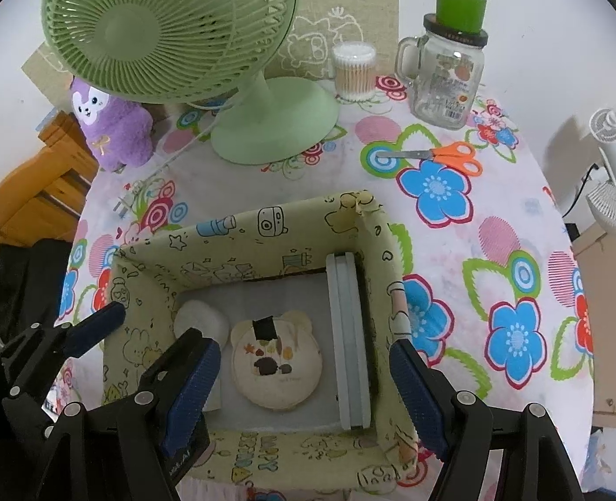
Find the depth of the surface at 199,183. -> 313 mm
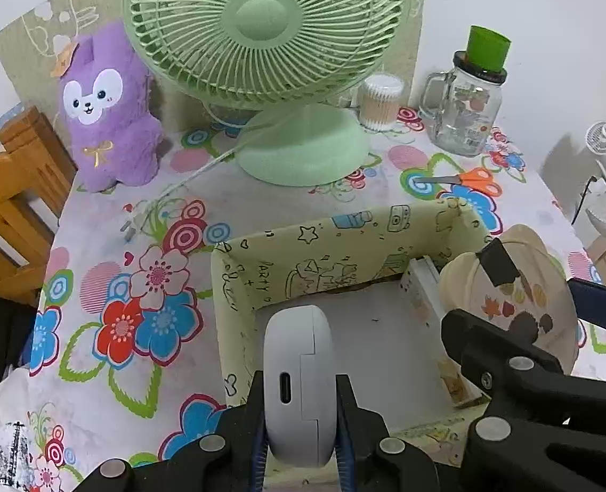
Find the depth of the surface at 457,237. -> 243 mm
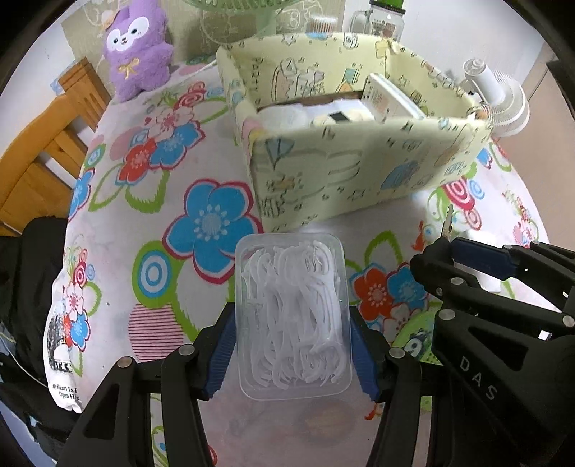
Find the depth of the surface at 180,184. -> 187 mm
